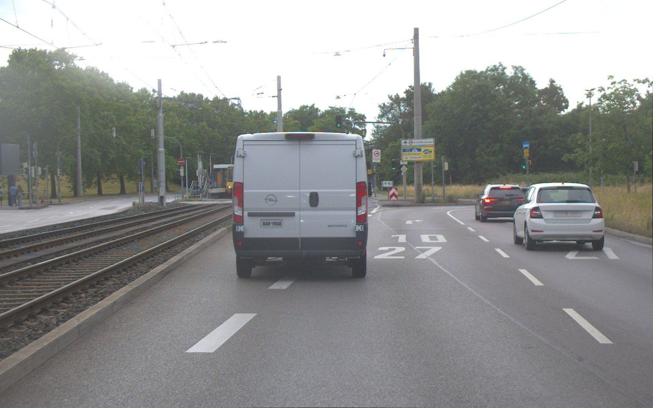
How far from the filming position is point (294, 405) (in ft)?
24.6

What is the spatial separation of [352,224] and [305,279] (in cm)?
103

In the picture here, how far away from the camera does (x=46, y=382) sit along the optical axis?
325 inches

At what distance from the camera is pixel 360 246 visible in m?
16.6

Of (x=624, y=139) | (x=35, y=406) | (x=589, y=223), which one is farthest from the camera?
(x=624, y=139)

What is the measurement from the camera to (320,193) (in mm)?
16597

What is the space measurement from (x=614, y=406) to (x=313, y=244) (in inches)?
374

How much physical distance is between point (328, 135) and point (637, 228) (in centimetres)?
1520

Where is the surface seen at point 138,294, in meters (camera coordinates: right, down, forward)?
(-2.27, 1.16, 14.28)

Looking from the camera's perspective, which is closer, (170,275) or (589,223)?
(170,275)

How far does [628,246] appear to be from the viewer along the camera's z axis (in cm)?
2370

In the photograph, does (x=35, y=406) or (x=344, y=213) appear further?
(x=344, y=213)

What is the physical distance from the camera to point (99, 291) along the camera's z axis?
48.4ft

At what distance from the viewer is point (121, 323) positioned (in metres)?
11.5

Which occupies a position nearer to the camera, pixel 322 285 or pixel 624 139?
pixel 322 285

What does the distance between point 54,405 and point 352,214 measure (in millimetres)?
9447

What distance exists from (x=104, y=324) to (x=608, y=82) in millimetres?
42615

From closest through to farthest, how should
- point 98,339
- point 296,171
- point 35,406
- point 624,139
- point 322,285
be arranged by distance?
point 35,406 < point 98,339 < point 322,285 < point 296,171 < point 624,139

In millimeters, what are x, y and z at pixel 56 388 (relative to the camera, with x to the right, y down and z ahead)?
(-1869, 1307, 8139)

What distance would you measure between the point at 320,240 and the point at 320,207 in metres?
0.47

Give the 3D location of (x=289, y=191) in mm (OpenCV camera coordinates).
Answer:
(-497, -120, 16611)

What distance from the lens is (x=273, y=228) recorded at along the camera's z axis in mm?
16634

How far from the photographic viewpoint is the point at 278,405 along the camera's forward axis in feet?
25.1
